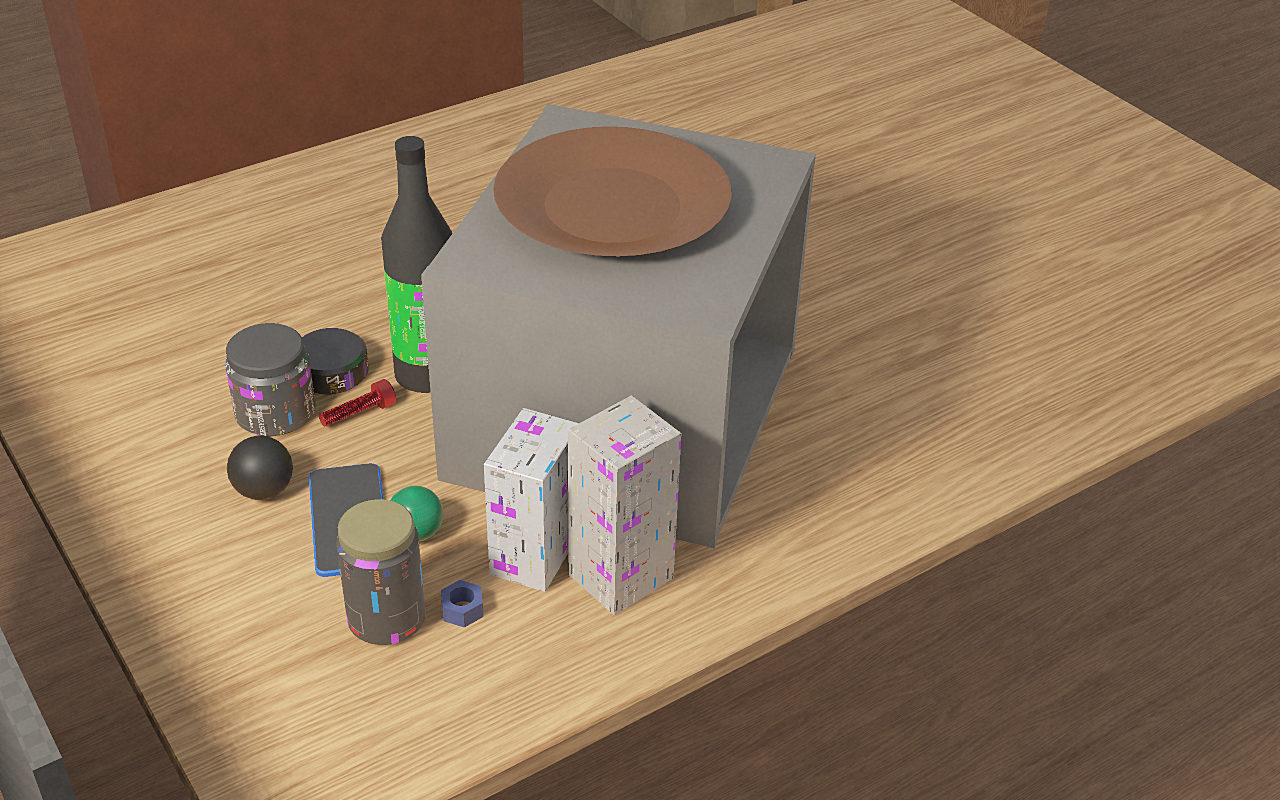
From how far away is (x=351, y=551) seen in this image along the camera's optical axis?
4.693 ft

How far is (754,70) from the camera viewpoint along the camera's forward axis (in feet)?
7.81

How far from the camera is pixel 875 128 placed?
7.412 feet

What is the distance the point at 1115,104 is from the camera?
232.8cm

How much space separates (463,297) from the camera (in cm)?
151.1

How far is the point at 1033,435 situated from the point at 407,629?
72.7cm

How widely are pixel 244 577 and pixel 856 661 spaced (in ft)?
4.20

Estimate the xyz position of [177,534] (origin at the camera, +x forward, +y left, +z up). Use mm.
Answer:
(1612, 469, -136)

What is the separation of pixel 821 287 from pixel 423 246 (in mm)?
539

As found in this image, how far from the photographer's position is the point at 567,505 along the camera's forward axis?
1.56 m

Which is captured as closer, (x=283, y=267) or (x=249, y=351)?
(x=249, y=351)

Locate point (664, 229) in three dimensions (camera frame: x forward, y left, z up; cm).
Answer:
(157.2, -2.4, 16.8)

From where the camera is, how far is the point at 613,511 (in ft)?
4.77

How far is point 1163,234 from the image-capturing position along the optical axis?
6.795 feet

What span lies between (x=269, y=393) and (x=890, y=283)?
77.2 cm

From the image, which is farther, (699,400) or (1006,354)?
(1006,354)

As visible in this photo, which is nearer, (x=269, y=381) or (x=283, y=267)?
(x=269, y=381)
